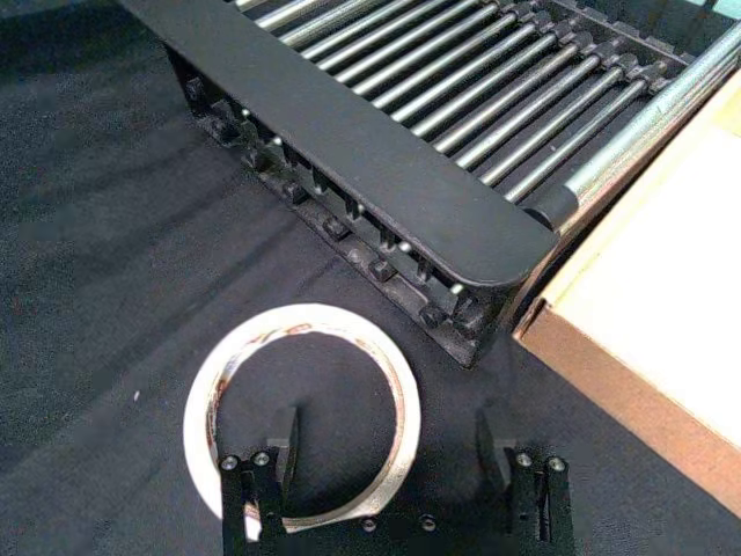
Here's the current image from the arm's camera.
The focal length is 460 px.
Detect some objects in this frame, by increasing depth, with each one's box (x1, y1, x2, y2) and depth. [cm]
1. white ring: [183, 305, 420, 540], 17.3 cm
2. cardboard box: [515, 72, 741, 517], 20.7 cm
3. black roller conveyor: [123, 0, 741, 366], 25.7 cm

